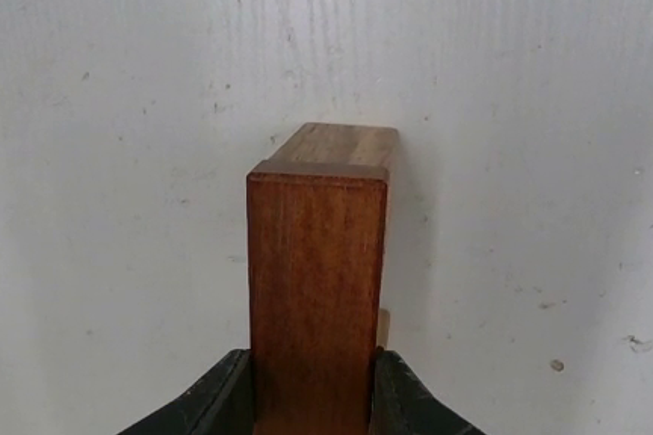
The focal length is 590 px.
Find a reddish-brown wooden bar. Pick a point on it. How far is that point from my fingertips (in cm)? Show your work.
Where the fingertips would meet: pixel (312, 362), depth ≈ 14.9 cm
Reddish-brown wooden bar: pixel (315, 330), depth ≈ 13.3 cm
Forward = object depth − fingertip depth = 13.3 − 14.9 = -1.6 cm
Right of the fingertips ≈ 0.1 cm
Down from the fingertips ≈ -0.9 cm
Distance = √(forward² + right² + down²) = √((-1.6)² + 0.1² + (-0.9)²) = 1.8 cm
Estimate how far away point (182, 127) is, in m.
0.19
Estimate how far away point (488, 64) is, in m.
0.17
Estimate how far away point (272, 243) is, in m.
0.13
